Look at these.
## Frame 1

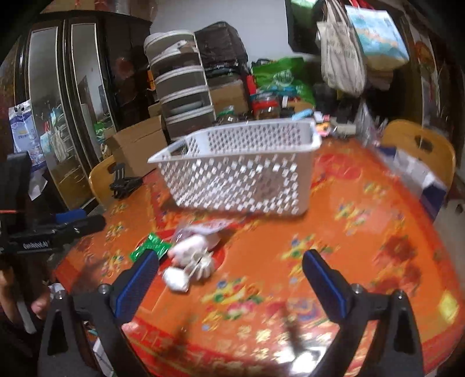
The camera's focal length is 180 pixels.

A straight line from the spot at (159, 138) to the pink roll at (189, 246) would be 23.4 in long.
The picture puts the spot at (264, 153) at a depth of 8.7 in.
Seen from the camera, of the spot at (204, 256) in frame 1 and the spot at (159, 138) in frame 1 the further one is the spot at (159, 138) in frame 1.
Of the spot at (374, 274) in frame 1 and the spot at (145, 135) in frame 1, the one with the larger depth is the spot at (145, 135) in frame 1.
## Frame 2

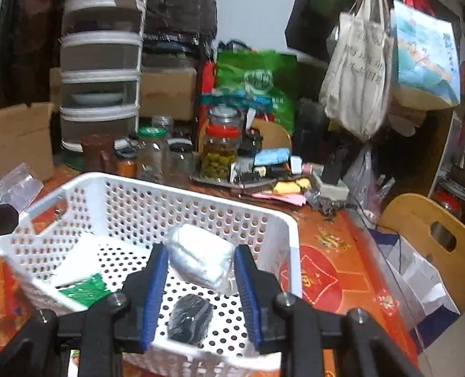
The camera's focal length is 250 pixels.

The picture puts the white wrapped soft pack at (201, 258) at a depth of 4.8 in.
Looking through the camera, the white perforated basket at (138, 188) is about 13.2 in away.
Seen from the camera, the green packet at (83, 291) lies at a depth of 10.4 in.
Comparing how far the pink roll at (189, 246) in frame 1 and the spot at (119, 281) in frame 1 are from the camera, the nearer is the spot at (119, 281) in frame 1.
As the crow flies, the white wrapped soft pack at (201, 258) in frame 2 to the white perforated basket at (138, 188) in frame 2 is 9.8 in.
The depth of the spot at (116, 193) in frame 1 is 20.7 in.
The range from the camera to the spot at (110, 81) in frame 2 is 21.3 in.
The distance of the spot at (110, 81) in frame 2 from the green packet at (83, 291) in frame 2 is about 20.2 in.
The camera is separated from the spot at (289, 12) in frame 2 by 44.7 in.
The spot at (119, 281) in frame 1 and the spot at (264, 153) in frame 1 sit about 8.2 in from each other.
